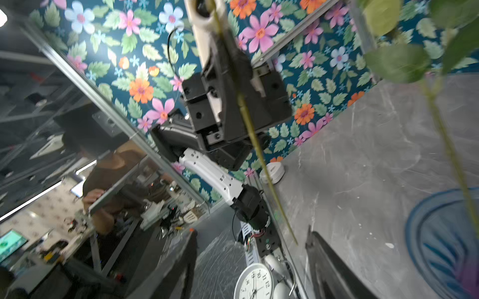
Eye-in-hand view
Looking at the picture, what's the actual width of the orange bloom at pixel (x=140, y=88)? A rough figure will do.
89 millimetres
